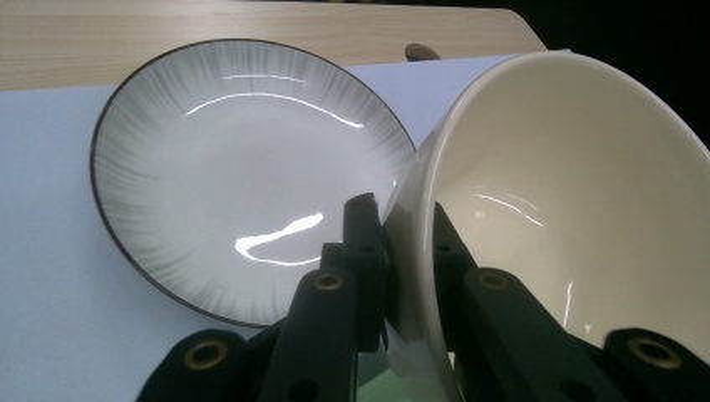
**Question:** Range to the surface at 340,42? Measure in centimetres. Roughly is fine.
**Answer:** Depth: 35 cm.

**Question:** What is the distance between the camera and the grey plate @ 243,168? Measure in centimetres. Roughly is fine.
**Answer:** Somewhere near 22 cm.

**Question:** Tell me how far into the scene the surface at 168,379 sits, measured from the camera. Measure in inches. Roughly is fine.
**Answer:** Looks like 2 in.

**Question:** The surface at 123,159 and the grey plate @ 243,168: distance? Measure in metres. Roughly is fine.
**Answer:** Roughly 0.06 m.

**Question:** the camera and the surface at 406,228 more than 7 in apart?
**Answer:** No.

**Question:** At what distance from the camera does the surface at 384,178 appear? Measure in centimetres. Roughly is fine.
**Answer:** The depth is 24 cm.

